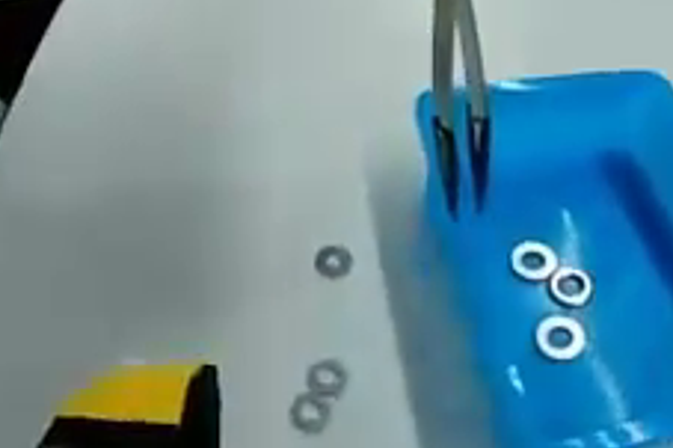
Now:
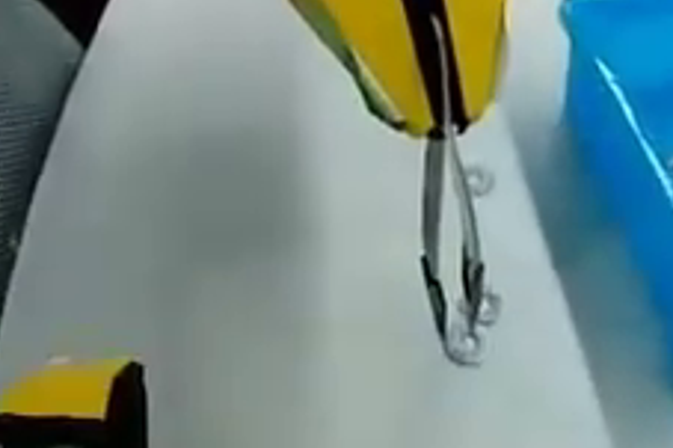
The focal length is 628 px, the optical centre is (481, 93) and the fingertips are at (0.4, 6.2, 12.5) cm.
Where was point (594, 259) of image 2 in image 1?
[437, 344]
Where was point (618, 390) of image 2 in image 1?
out of view
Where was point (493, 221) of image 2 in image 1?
[348, 304]
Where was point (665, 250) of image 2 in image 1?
[487, 345]
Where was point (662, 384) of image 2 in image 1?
out of view
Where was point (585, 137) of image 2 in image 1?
[439, 226]
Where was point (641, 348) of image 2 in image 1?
[473, 429]
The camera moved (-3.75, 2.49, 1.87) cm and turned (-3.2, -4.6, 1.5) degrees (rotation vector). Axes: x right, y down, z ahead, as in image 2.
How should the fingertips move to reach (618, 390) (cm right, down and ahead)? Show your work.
Same point in image 1: out of view, so can't triangulate
Depth ≈ 18.2 cm
Right of the camera ≈ 4.4 cm
Down from the camera ≈ 9.5 cm
From the fingertips = (right, down, depth) - fingertips = (4.4, 9.5, 18.2) - (0.4, 6.2, 12.5) = (4.0, 3.3, 5.7) cm
Is that point where the fingertips would close? no
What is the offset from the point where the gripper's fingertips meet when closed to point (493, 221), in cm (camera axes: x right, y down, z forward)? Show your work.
Same point in image 1: (348, 304)
Lens distortion: too large to triangulate
Depth ≈ 23.3 cm
Right of the camera = (x - centre x) × depth / focal length = (493 - 481) × 23.3 / 628 = 0.4 cm
Down from the camera = (y - centre y) × depth / focal length = (221 - 93) × 23.3 / 628 = 4.7 cm
From the fingertips = (right, down, depth) - fingertips = (0.4, 4.7, 23.3) - (0.4, 6.2, 12.5) = (0.0, -1.5, 10.8) cm
Is that point where the fingertips would close? no
